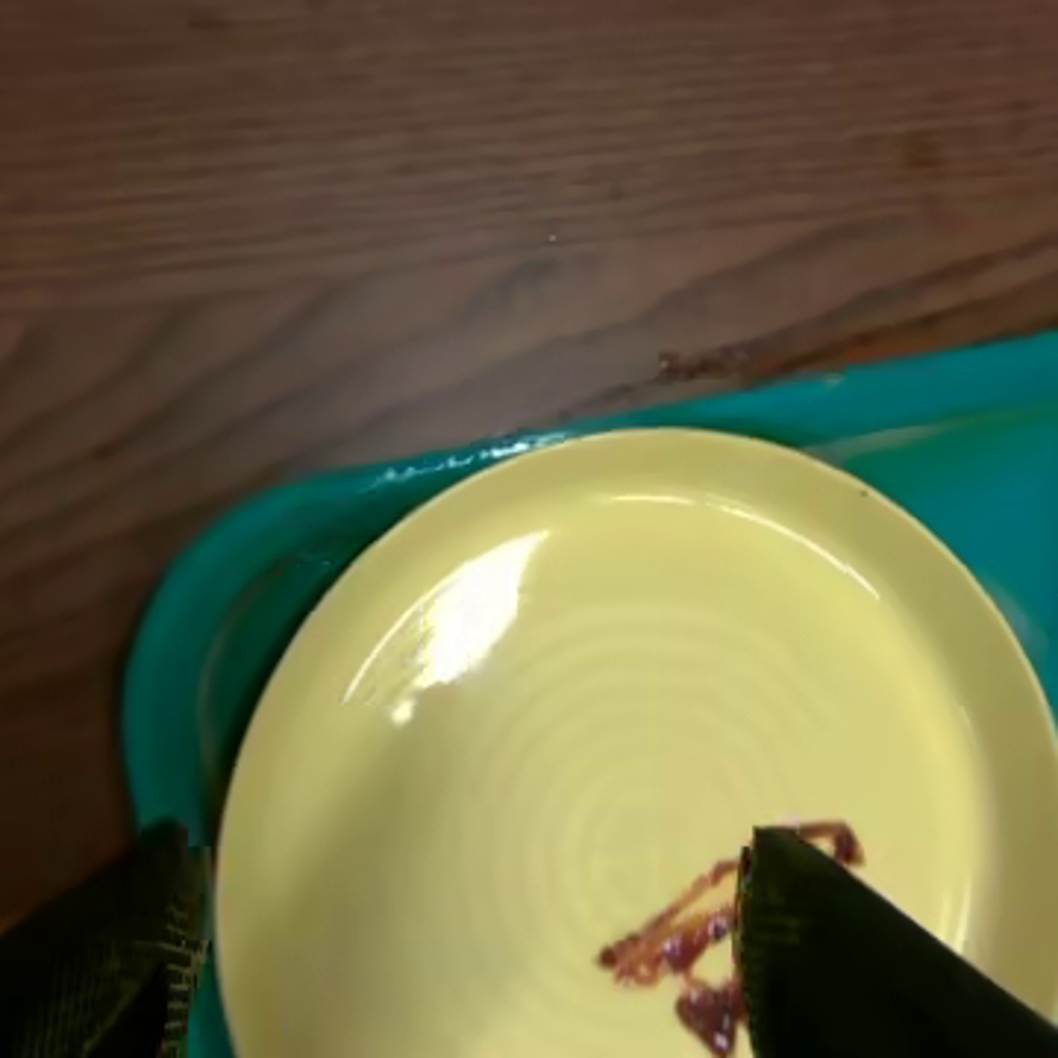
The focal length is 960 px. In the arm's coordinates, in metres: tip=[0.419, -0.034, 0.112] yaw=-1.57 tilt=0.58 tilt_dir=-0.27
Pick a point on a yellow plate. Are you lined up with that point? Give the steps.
Yellow plate: pixel (618, 733)
Going straight down, the gripper lands at: (380, 741)
Gap right in the picture ≈ 0.054 m
Gap up in the picture ≈ 0.001 m
Picture right, in the arm's axes = (cos(yaw), sin(yaw)) = (cos(-1.57), sin(-1.57)) = (0.001, -1.000)
Picture up, in the arm's axes = (-sin(yaw), cos(yaw)) = (1.000, 0.001)
Move = gap right × picture right + gap up × picture up = 0.054 × (0.001, -1.000) + 0.001 × (1.000, 0.001) = (0.001, -0.054) m
Target = tip + move = (0.419, -0.034) + (0.001, -0.054) = (0.420, -0.088) m
Length of the move = √(0.001² + (-0.054)²) = 0.054 m
Lined up (within 0.02 m)? 0.054 ≥ 0.02, so no
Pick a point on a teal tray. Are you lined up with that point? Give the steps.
Teal tray: pixel (1030, 442)
Going straight down, the gripper lands at: (380, 741)
Gap right in the picture ≈ 0.163 m
Gap up in the picture ≈ 0.072 m
Picture right, in the arm's axes = (cos(yaw), sin(yaw)) = (cos(-1.57), sin(-1.57)) = (0.001, -1.000)
Picture up, in the arm's axes = (-sin(yaw), cos(yaw)) = (1.000, 0.001)
Move = gap right × picture right + gap up × picture up = 0.163 × (0.001, -1.000) + 0.072 × (1.000, 0.001) = (0.072, -0.163) m
Target = tip + move = (0.419, -0.034) + (0.072, -0.163) = (0.491, -0.197) m
Length of the move = √(0.072² + (-0.163)²) = 0.178 m
Lined up (within 0.02 m)? 0.178 ≥ 0.02, so no
